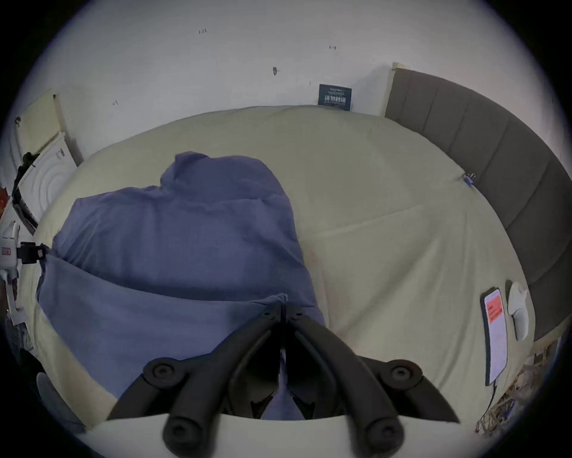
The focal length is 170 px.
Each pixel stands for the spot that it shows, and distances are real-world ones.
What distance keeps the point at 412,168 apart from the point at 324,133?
0.235m

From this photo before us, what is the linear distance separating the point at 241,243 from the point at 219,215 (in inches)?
1.91

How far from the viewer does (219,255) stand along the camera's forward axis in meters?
0.167

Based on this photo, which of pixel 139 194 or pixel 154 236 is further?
pixel 139 194

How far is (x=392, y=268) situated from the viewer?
0.161 metres

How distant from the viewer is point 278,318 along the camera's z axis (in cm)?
8.7

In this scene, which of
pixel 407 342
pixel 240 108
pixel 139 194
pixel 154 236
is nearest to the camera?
pixel 407 342

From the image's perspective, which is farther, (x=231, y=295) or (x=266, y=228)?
(x=266, y=228)

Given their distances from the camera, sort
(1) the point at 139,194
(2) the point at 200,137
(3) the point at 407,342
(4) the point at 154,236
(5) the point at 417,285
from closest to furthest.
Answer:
(3) the point at 407,342 → (5) the point at 417,285 → (4) the point at 154,236 → (1) the point at 139,194 → (2) the point at 200,137

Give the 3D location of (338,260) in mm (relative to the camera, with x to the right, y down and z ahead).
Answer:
(55, 33, 171)

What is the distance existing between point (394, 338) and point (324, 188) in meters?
0.212

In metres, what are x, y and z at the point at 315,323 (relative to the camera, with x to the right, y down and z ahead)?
(0.015, 0.050, 0.079)

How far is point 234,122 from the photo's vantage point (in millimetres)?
471

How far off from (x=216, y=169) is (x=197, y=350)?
0.717 feet

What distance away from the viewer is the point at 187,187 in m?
0.209

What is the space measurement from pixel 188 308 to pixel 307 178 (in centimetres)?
23.4

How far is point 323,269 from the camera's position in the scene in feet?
0.543

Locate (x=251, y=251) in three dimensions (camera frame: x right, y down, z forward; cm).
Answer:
(-3.5, 2.3, 16.8)

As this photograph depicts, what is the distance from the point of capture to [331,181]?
25.3 centimetres

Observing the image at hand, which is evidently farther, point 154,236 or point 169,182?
point 169,182

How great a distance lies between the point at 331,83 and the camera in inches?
24.29

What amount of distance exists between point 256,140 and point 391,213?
323mm

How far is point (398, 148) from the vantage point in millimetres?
347
